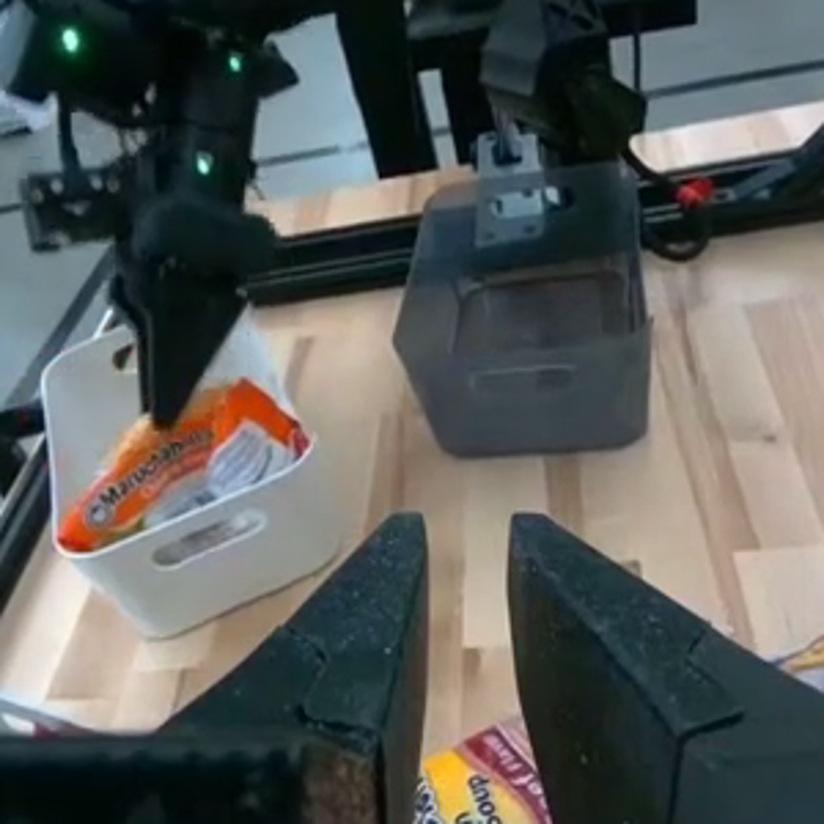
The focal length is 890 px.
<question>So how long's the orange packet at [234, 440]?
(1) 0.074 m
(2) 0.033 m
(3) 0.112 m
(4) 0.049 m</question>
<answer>(3)</answer>
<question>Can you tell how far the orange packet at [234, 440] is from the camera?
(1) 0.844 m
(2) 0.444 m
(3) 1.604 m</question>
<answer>(2)</answer>
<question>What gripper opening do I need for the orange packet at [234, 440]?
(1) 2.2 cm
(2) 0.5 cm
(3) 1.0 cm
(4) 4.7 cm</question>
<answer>(4)</answer>
